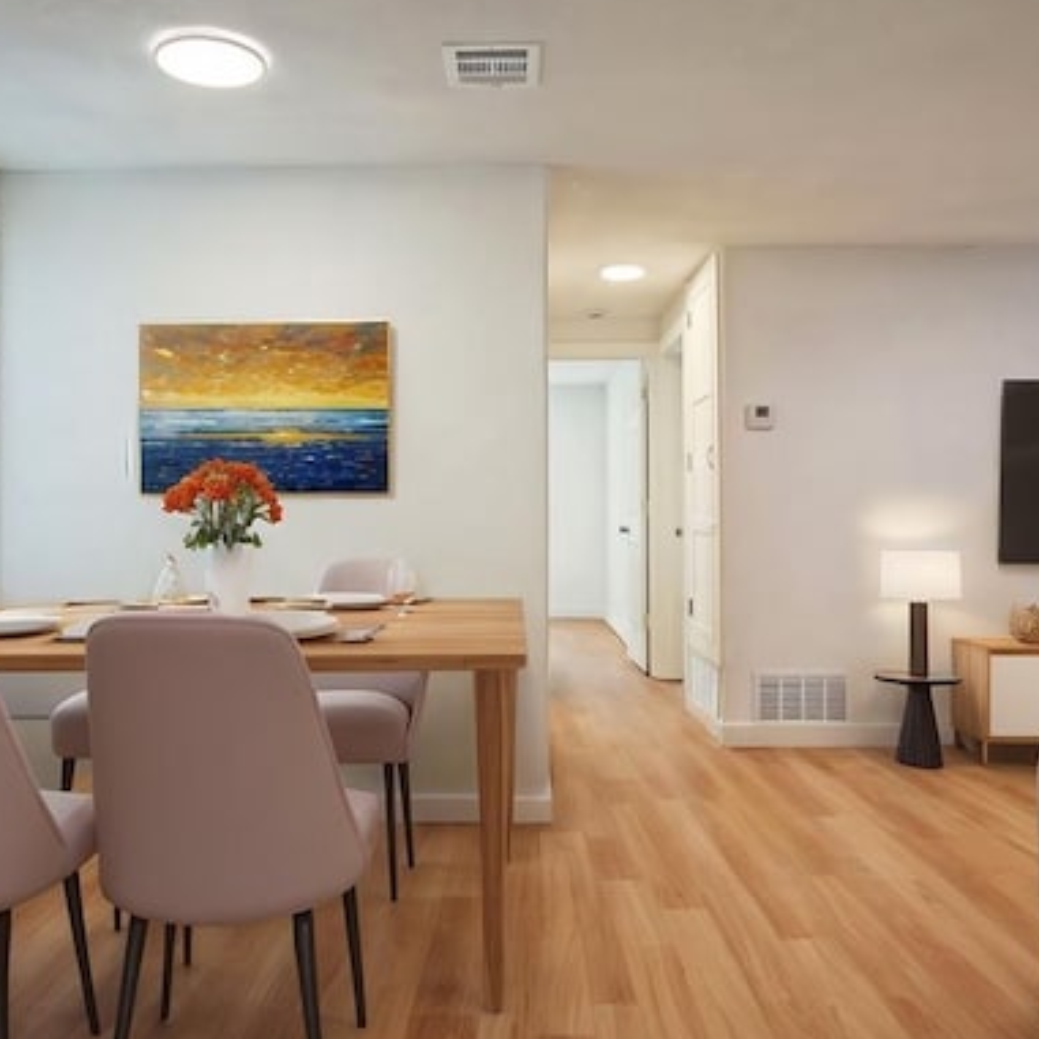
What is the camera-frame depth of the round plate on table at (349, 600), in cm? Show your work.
Opposite edges: (319, 600), (390, 600)
Real span across the view ≈ 19.6 cm
Span in the image = 390 − 319 = 71 px
Focal length ≈ 970 px
Depth = focal length × real span ÷ span in the image = 970 × 19.6 ÷ 71 = 267.8 cm
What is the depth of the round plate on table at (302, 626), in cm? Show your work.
Opposite edges: (257, 616), (334, 616)
Real span across the view ≈ 15.9 cm
Span in the image = 334 − 257 = 77 px
Depth = focal length × real span ÷ span in the image = 970 × 15.9 ÷ 77 = 200.3 cm
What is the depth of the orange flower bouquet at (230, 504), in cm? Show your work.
Opposite edges: (161, 505), (283, 505)
Real span across the view ≈ 27.0 cm
Span in the image = 283 − 161 = 122 px
Depth = focal length × real span ÷ span in the image = 970 × 27.0 ÷ 122 = 214.7 cm
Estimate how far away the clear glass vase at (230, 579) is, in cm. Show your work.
Opposite edges: (235, 545), (232, 614)
Real span across the view ≈ 15.5 cm
Span in the image = √((235 − 232)² + (614 − 545)²) = 69 px
Depth = focal length × real span ÷ span in the image = 970 × 15.5 ÷ 69 = 217.9 cm
